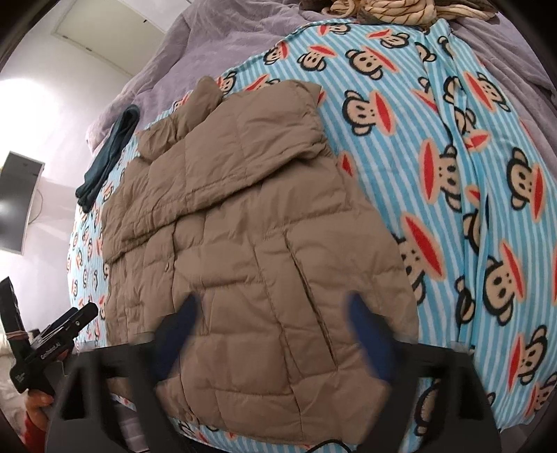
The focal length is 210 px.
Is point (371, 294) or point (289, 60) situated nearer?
point (371, 294)

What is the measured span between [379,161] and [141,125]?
722 mm

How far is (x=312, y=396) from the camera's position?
164 millimetres

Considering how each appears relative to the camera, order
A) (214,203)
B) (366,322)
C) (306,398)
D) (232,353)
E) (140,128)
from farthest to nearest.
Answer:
(140,128), (214,203), (232,353), (306,398), (366,322)

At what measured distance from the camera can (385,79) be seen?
21.3cm

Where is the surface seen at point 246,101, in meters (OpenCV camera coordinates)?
(-0.040, -0.207, 0.275)

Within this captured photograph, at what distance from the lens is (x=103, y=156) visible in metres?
0.601

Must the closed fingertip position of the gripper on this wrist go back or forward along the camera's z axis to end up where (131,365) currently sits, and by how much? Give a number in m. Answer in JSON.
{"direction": "back", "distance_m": 0.073}

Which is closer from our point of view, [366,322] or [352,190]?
[366,322]

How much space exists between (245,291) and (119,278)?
1.115 feet

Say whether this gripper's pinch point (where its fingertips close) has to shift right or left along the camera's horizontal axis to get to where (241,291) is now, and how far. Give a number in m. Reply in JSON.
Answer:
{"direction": "left", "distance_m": 0.033}

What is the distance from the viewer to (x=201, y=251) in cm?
25.7

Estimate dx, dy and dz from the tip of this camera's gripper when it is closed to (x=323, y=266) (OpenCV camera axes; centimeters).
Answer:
(4.4, -1.1, 5.8)

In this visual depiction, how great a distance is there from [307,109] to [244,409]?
36.6cm

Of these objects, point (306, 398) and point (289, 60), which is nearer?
point (306, 398)

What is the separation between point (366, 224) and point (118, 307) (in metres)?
0.461

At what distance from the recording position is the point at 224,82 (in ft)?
1.288

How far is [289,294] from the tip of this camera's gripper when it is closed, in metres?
0.067

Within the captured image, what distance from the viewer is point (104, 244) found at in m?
0.396

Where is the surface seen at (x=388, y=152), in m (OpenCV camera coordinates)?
(0.134, -0.098, 0.207)

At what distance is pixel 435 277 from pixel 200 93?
0.451m

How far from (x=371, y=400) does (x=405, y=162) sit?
0.824 ft

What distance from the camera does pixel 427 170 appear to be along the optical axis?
0.611ft

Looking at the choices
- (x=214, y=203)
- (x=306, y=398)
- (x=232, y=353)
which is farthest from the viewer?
(x=214, y=203)

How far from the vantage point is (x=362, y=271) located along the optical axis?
173 mm

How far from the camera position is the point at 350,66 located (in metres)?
0.240

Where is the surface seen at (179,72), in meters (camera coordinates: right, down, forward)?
(-0.337, -0.596, 0.542)
